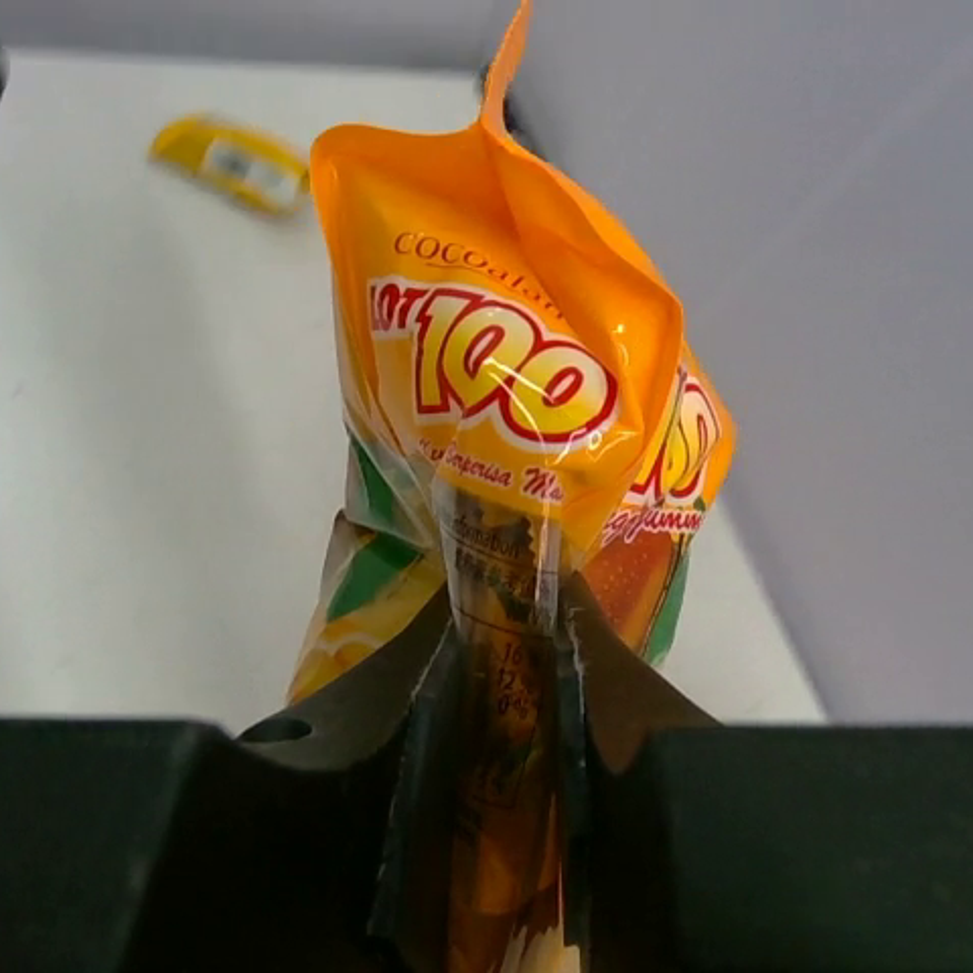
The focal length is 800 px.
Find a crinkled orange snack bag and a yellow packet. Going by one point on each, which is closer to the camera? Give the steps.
Crinkled orange snack bag: at (495, 388), depth ~ 12.1 cm
Yellow packet: at (232, 165), depth ~ 58.1 cm
Depths: 12.1 < 58.1
Closer to the camera: crinkled orange snack bag
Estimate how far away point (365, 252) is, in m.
0.127
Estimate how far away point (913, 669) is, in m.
0.582
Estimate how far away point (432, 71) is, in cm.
79.6
